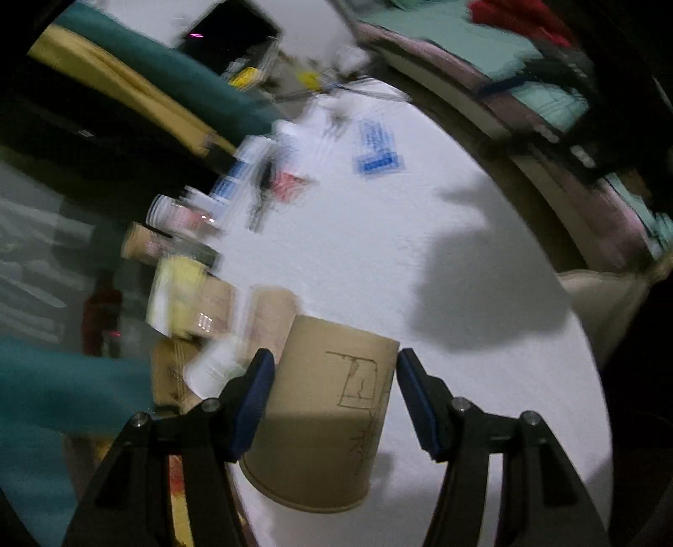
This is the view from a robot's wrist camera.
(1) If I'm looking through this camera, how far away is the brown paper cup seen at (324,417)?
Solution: Approximately 8.7cm
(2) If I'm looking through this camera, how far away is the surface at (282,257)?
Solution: Approximately 33.8cm
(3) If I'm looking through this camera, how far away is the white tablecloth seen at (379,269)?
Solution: Approximately 26.4cm
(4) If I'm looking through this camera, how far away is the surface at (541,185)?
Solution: Approximately 60.0cm
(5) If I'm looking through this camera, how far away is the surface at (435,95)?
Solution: Approximately 110.7cm
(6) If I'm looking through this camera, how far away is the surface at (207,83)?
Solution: Approximately 57.9cm
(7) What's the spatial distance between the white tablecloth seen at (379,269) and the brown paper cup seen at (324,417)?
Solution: Approximately 19.5cm
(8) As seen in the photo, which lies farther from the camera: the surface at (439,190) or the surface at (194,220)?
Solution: The surface at (194,220)
